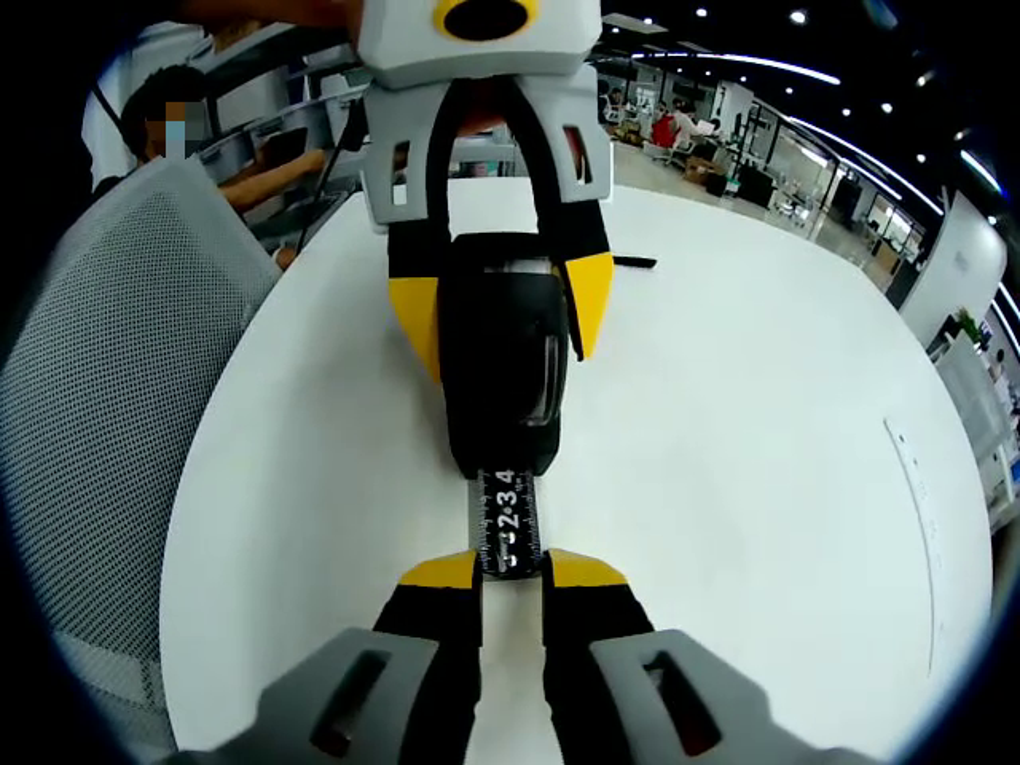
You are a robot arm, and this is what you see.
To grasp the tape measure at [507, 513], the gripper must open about 0.02 m.
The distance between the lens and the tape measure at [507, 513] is 0.12 m.
